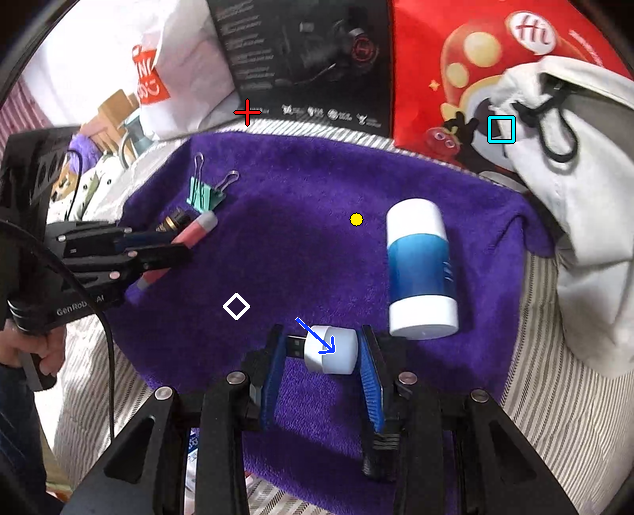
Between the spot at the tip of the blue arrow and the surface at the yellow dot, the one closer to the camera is the spot at the tip of the blue arrow.
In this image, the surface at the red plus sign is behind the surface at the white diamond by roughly 12.8 centimeters.
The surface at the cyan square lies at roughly 11.0 centimeters from the camera.
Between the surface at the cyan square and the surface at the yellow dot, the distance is 12.8 centimeters.
